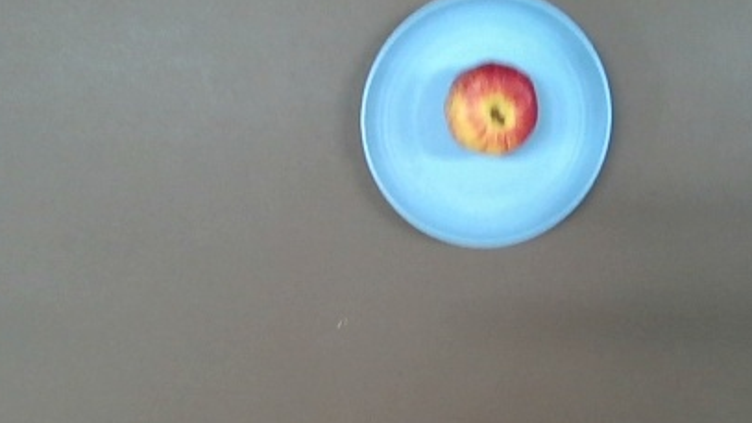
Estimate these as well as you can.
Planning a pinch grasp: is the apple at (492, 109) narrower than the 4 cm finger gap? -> No.
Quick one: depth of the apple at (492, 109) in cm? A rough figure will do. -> Roughly 53 cm.
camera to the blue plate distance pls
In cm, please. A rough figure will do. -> Roughly 60 cm.
